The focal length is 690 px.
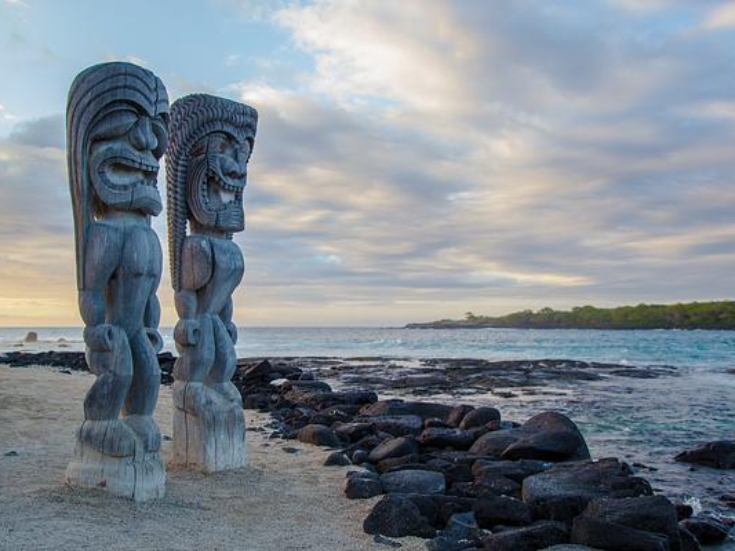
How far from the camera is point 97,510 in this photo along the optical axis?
5018mm

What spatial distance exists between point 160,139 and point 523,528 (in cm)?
424

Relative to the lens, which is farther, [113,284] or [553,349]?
[553,349]

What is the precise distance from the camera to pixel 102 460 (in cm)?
539

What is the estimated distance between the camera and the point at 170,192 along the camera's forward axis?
6.97 m

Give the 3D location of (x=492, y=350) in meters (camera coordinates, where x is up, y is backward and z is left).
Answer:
(-4.93, -45.76, -8.23)

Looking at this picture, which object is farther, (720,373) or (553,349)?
(553,349)

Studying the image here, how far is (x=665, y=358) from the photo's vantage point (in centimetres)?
3630

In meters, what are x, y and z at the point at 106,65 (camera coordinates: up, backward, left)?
(1.68, -5.51, 2.09)

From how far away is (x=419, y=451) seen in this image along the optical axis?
8.70 metres

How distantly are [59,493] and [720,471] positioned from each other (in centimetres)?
806

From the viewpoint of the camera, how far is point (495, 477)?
7.10 metres

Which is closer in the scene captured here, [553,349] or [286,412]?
[286,412]

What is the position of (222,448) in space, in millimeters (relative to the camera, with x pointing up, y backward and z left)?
(-1682, -6715, 1408)

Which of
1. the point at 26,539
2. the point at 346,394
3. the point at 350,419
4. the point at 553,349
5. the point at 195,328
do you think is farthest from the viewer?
the point at 553,349

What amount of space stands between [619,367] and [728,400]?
40.0 feet

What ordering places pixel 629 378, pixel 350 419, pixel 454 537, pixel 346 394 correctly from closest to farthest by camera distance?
1. pixel 454 537
2. pixel 350 419
3. pixel 346 394
4. pixel 629 378

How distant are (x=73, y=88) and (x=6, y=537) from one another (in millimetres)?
3415

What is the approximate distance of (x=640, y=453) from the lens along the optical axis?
34.0ft

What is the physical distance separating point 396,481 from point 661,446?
6019mm

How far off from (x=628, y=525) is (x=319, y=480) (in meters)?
3.01

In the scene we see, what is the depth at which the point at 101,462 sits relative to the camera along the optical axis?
17.7 ft

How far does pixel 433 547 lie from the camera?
504 centimetres
